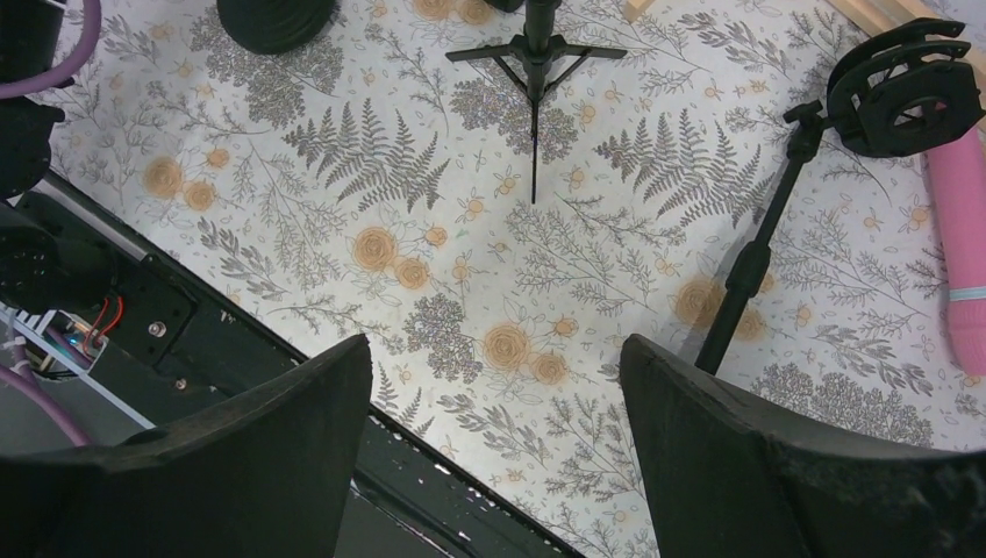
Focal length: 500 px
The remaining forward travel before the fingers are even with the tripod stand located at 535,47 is 26.5 cm.
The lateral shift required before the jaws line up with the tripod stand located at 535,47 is 2.6 cm to the right.
